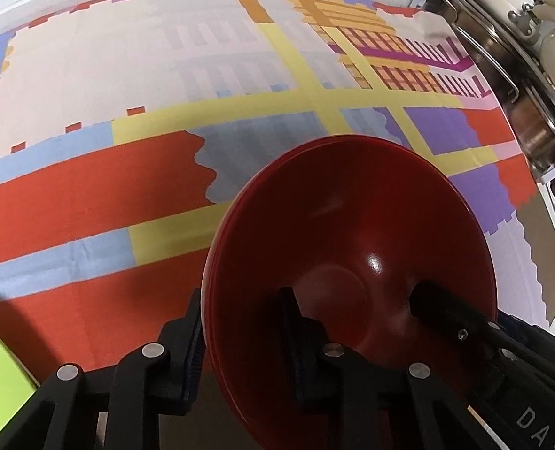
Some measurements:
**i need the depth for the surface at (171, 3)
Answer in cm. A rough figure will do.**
23 cm

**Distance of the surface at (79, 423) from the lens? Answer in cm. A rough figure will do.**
5 cm

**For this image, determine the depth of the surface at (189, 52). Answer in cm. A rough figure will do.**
21 cm

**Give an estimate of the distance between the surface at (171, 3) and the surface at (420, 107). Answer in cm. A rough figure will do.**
29 cm

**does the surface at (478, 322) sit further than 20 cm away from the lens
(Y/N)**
N

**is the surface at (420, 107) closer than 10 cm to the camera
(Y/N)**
N

